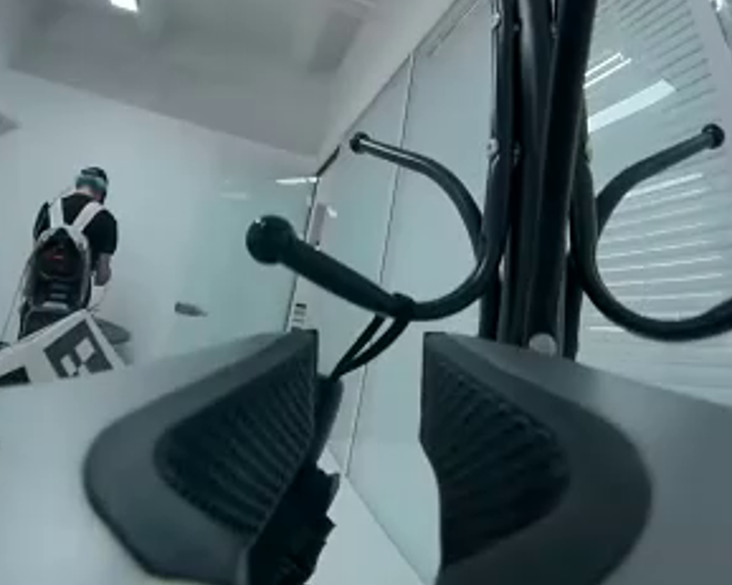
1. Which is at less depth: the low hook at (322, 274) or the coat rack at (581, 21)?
The coat rack.
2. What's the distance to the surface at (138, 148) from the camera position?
3.10 m.
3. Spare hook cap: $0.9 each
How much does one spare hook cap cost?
One spare hook cap costs $0.9.
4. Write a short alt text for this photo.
A wrist-level view of two dark ribbed gripper fingers in front of a black rack with curved hooks, with a person wearing a backpack in the background.
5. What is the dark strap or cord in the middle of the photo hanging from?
It is looped over a curved black hook on the stand.
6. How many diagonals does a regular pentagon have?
A regular pentagon has five diagonals.
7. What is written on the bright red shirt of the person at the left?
The shirt is black, not red.
